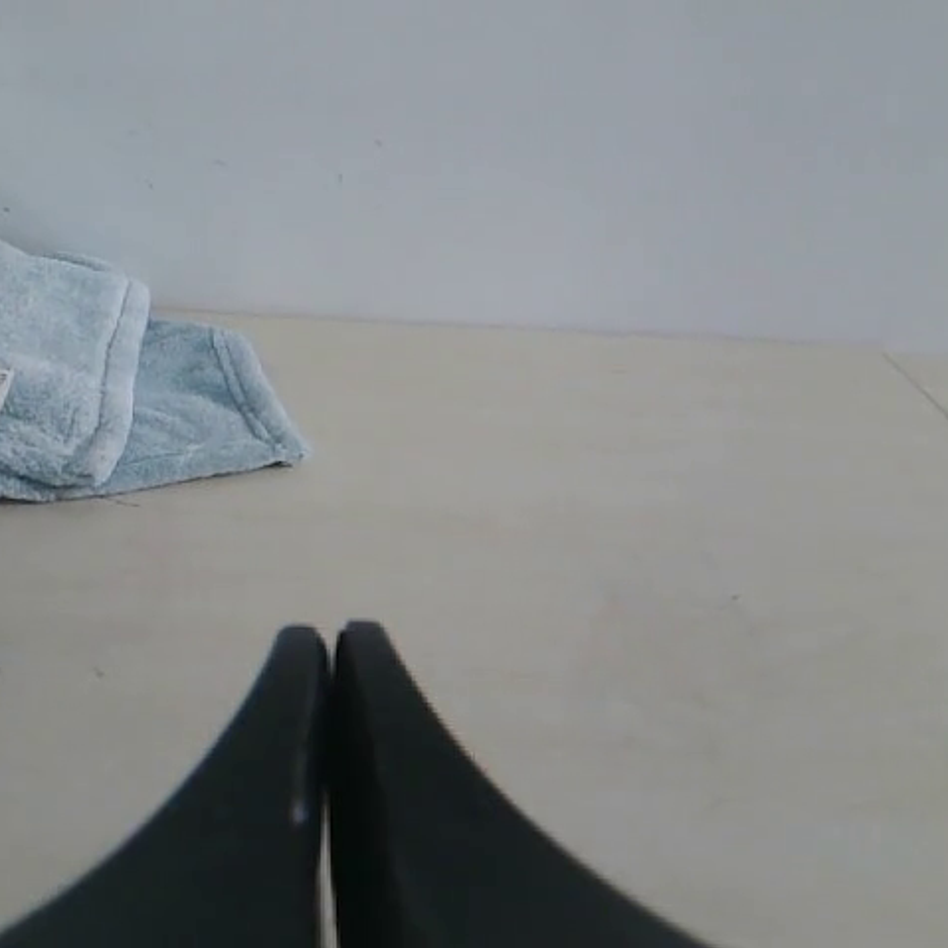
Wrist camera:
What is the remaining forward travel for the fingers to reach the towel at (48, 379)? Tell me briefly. 38.0 centimeters ahead.
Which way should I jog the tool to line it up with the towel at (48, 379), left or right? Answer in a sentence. It's left for the towel at (48, 379).
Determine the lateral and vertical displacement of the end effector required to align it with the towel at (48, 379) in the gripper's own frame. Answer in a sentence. Move 14.4 centimeters left and 7.4 centimeters down.
